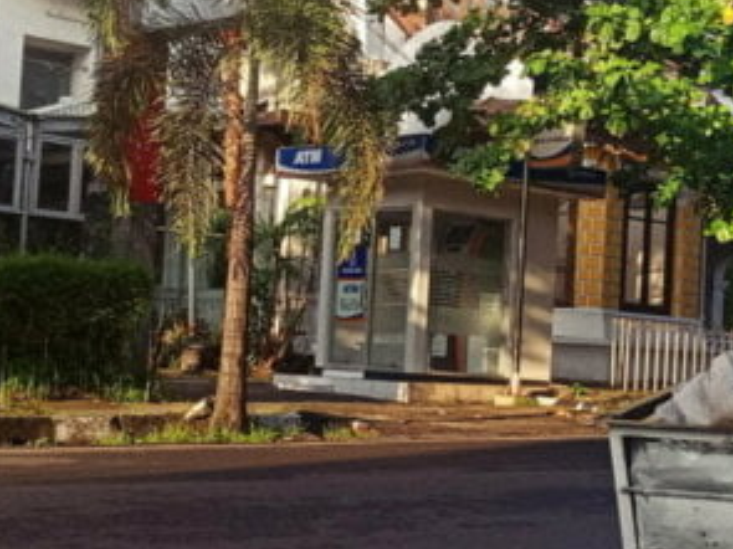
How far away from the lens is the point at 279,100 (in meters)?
13.1

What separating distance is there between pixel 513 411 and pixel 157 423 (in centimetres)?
599

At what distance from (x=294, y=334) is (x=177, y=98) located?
10.5 meters

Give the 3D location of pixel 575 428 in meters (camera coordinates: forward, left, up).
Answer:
(16.49, -2.43, -1.79)

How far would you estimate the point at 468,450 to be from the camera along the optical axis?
12.8 m

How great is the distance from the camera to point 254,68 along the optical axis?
13000mm

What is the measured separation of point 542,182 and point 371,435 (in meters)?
5.93

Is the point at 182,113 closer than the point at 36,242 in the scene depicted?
Yes

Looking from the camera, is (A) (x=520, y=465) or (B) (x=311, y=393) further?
(B) (x=311, y=393)

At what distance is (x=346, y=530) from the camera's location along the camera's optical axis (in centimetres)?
764

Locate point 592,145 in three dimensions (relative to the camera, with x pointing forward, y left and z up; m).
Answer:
(17.87, -2.86, 1.64)

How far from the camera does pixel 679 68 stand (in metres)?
16.2

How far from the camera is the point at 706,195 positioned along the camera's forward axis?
623 inches

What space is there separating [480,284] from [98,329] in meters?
6.98

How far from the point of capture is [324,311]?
806 inches

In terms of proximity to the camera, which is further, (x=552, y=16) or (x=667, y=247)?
(x=667, y=247)

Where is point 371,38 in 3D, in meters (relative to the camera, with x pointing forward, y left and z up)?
(24.14, -0.10, 4.00)

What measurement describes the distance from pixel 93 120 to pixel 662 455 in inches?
395

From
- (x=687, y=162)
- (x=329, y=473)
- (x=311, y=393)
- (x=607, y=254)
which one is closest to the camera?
(x=329, y=473)

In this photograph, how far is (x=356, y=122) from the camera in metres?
13.0

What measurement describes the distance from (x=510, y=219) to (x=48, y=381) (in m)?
7.84

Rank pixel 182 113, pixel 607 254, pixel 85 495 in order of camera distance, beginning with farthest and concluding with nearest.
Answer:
pixel 607 254
pixel 182 113
pixel 85 495

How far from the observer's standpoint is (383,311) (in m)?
20.3
